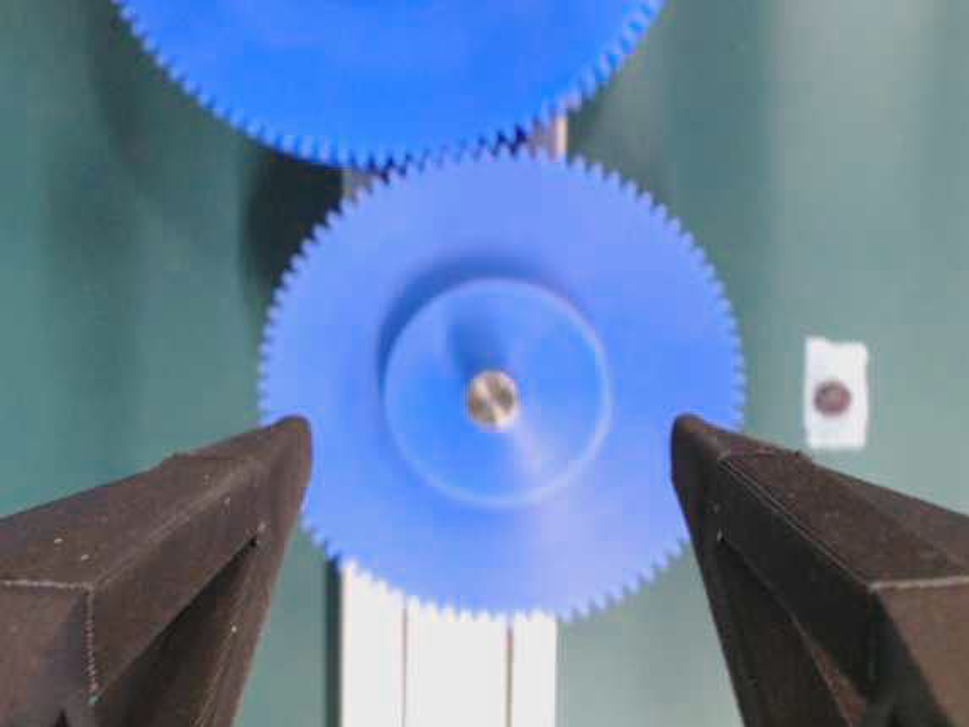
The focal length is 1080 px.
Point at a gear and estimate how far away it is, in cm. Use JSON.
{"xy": [503, 386], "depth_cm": 24.2}
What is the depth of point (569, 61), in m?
0.26
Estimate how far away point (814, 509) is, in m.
0.12
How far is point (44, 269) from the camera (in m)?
0.33
